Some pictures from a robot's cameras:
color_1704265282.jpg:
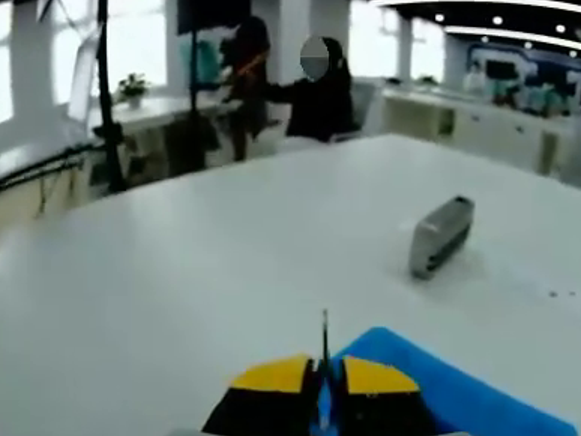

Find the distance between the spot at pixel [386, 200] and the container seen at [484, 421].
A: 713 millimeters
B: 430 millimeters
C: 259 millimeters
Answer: B
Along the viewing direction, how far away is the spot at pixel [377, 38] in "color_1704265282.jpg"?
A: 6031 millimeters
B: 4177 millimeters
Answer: B
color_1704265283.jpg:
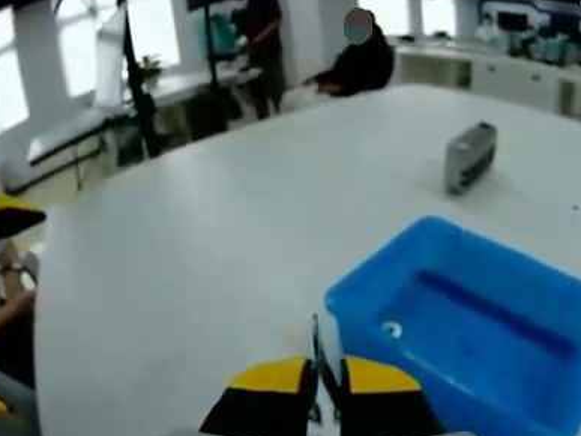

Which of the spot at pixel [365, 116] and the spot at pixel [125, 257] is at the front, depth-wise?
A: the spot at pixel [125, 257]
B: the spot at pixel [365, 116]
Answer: A
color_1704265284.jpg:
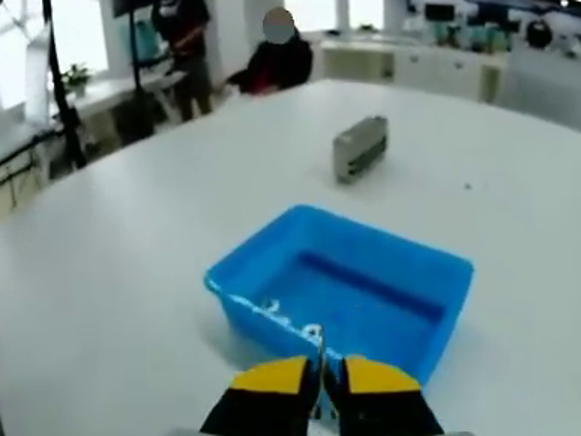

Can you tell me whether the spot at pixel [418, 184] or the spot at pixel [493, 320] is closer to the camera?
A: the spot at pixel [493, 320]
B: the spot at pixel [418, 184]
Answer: A
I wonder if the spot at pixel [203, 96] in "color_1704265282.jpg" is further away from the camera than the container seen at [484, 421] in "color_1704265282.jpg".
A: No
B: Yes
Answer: B
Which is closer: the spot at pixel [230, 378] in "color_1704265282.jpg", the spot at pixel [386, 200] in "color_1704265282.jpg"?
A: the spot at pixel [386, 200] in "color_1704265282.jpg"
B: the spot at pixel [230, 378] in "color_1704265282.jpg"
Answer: B
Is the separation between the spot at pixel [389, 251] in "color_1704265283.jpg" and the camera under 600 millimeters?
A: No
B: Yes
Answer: B
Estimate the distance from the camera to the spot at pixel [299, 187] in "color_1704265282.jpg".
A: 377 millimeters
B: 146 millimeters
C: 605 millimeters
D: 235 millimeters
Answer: C
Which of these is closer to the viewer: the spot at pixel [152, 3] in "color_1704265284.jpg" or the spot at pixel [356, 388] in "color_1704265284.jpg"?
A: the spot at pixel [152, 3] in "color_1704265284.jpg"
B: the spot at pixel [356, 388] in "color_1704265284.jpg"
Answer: B
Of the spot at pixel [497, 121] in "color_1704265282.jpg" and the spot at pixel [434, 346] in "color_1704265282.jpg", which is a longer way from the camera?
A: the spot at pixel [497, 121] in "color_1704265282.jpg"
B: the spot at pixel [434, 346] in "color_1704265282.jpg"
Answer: A
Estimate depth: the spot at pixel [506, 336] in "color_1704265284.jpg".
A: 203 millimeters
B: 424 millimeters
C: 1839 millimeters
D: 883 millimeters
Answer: A
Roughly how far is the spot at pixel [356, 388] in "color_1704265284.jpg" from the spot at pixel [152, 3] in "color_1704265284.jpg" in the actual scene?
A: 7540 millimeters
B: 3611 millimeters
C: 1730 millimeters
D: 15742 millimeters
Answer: C
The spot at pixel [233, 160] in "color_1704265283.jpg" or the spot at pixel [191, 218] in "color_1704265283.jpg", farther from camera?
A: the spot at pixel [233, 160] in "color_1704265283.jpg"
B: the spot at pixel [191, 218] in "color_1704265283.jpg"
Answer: A
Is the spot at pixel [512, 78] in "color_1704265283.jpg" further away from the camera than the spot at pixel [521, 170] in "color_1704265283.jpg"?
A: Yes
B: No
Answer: A
